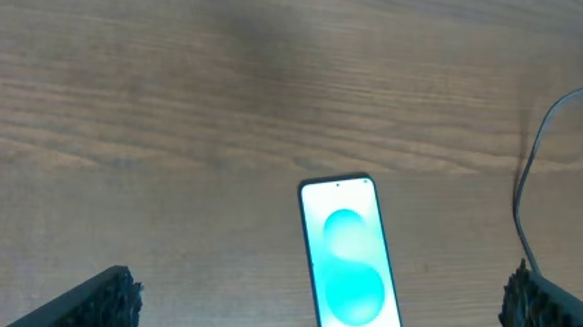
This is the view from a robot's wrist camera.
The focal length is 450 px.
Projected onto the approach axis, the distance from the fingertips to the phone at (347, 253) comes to 0.244m.
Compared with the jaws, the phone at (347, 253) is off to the right.
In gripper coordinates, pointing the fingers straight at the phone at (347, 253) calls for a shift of 0.020m right and 0.201m down.
